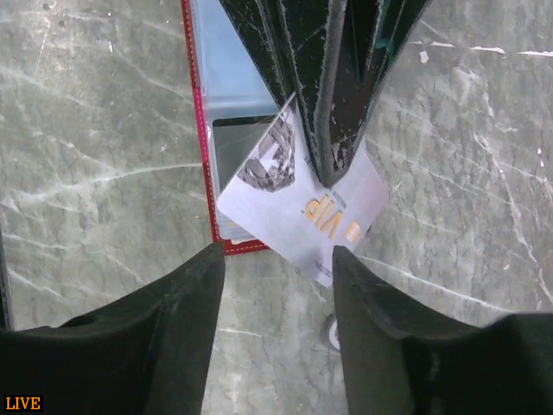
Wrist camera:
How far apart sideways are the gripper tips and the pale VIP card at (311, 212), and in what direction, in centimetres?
1.3 centimeters to the right
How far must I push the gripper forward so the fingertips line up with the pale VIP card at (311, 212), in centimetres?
0.7 centimeters
